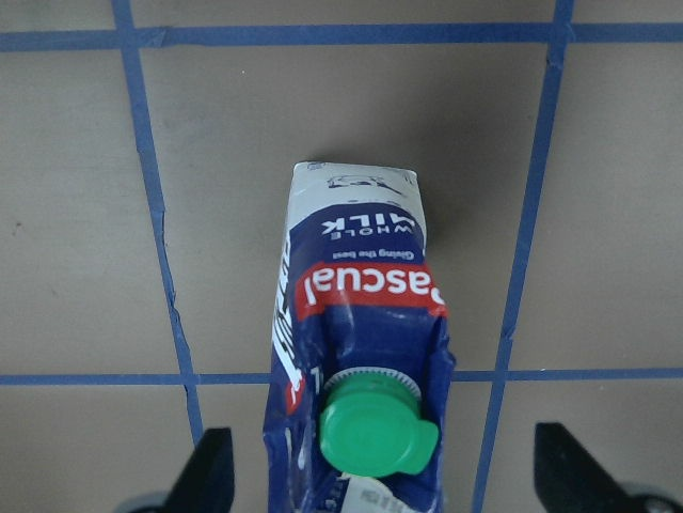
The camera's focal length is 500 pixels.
Which is further off, point [245, 337] or point [415, 255]? point [245, 337]
Is point [491, 295] more than 200 millimetres from where the picture was taken? yes
Estimate how far point [144, 74] lies from point [59, 472] in the physical scene. about 353 millimetres
